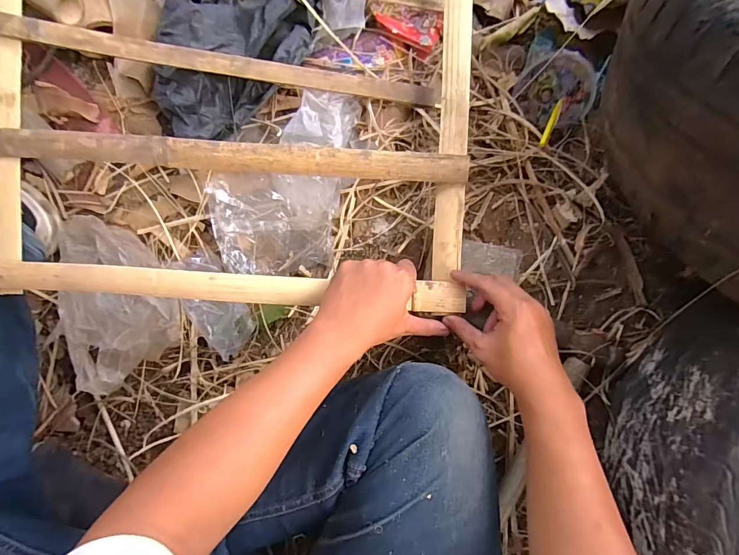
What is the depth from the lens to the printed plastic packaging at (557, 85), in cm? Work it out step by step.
Edge pixels: (512, 90), (596, 90)
True size parallel to the image plane ≈ 10.1 cm
Size in the image = 596 − 512 = 84 px
Focal length ≈ 400 px
Distance = focal length × true size ÷ size in the image = 400 × 10.1 ÷ 84 = 48.1 cm
